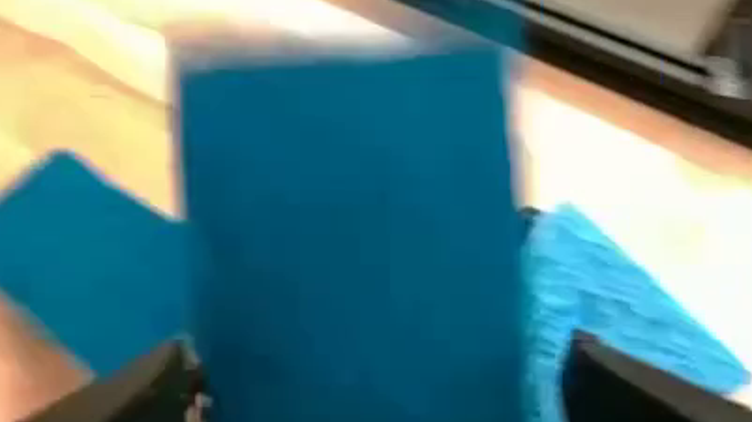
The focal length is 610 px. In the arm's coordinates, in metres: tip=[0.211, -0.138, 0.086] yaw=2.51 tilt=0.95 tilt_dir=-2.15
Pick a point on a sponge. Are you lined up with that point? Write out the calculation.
Sponge: at (349, 291)
Where the gripper would land if lowered straight down: (384, 374)
Error right in the picture ≈ -0.006 m
Error up in the picture ≈ 0.007 m
Picture right, in the arm's axes = (cos(yaw), sin(yaw)) = (cos(2.51), sin(2.51)) = (-0.807, 0.590)
Picture up, in the arm's axes = (-sin(yaw), cos(yaw)) = (-0.590, -0.807)
Move = error right × picture right + error up × picture up = -0.006 × (-0.807, 0.590) + 0.007 × (-0.590, -0.807) = (0.001, -0.009) m
Goal = tip + move = (0.211, -0.138) + (0.001, -0.009) = (0.212, -0.147) m
Length of the move = √(0.001² + (-0.009)²) = 0.009 m
Lined up (within 0.02 m)? 0.009 < 0.02, so yes
